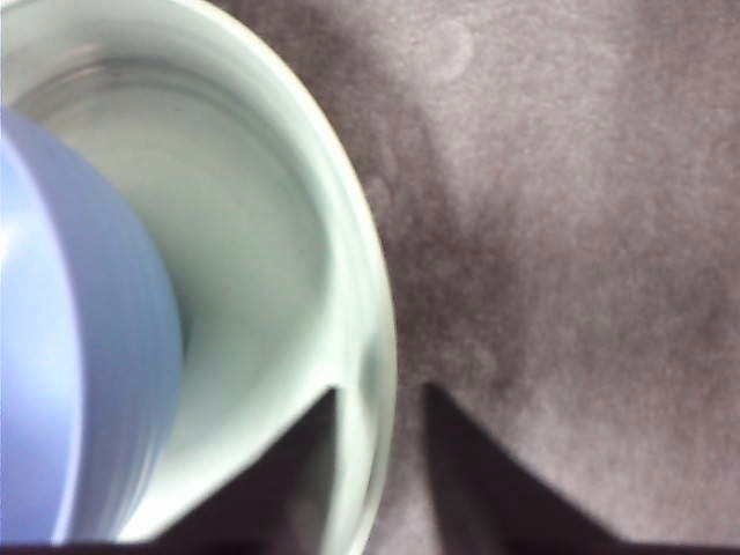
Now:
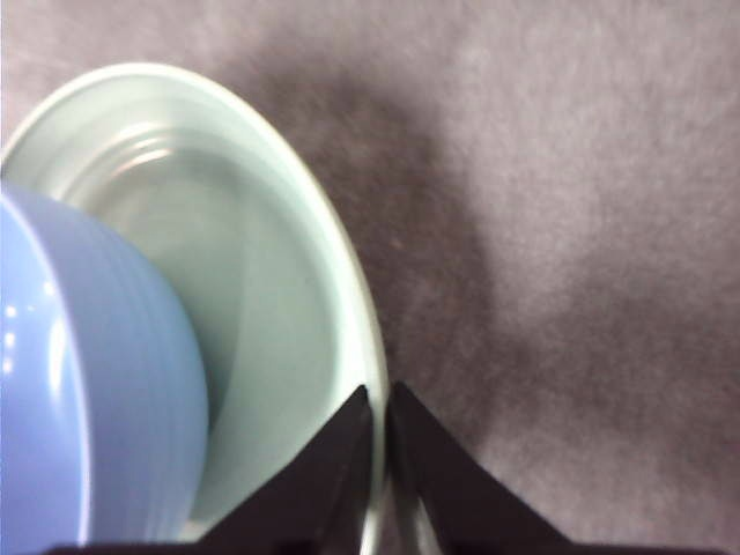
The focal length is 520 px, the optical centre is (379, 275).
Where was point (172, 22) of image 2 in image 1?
out of view
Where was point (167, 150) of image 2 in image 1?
out of view
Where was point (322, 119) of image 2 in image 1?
out of view
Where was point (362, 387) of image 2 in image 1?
on the gripper
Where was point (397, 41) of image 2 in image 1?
out of view
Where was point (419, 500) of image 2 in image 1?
on the gripper
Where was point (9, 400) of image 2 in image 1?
out of view
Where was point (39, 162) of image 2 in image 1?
out of view
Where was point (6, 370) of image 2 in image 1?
out of view
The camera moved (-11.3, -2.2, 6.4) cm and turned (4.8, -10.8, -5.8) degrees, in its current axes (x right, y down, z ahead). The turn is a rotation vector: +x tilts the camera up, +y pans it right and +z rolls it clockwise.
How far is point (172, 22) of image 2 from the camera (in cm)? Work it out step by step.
Match in image 1: out of view, so can't triangulate
Depth by eye: about 22.7 cm
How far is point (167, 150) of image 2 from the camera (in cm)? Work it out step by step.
Match in image 1: out of view, so can't triangulate
Depth by eye: about 16.1 cm
